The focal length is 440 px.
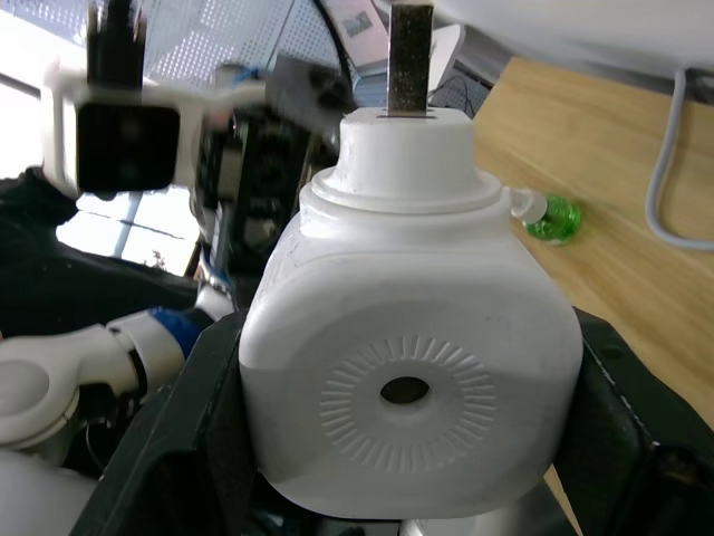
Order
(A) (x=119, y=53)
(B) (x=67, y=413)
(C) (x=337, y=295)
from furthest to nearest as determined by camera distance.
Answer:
(B) (x=67, y=413), (A) (x=119, y=53), (C) (x=337, y=295)

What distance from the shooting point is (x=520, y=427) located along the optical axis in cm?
7.5

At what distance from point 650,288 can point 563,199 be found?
0.374 feet

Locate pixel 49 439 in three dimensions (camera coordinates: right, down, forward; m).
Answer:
(-0.172, 0.094, 0.241)

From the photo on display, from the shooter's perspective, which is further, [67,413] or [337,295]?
[67,413]

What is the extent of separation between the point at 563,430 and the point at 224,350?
6.1cm

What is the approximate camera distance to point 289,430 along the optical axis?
0.075m

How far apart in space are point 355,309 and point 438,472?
3.8 centimetres

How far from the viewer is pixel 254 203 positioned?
0.175 meters

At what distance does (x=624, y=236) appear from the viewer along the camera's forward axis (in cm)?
35.9

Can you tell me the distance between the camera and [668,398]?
2.46 inches

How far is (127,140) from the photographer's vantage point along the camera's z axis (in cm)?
16.8

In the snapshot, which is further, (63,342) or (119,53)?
(63,342)

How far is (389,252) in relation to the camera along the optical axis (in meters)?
0.066

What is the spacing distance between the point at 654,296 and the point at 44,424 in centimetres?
40.5

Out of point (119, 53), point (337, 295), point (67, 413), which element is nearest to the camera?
point (337, 295)

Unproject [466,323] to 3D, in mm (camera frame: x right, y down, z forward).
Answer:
(17, 8, 68)

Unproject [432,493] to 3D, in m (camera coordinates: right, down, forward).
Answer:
(0.014, 0.042, 0.082)

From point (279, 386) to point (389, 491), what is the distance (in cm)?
3.1

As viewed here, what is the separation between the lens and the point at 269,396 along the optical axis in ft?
0.235

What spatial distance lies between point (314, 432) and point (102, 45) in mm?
164

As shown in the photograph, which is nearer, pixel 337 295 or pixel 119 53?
pixel 337 295

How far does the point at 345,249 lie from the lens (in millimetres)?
67
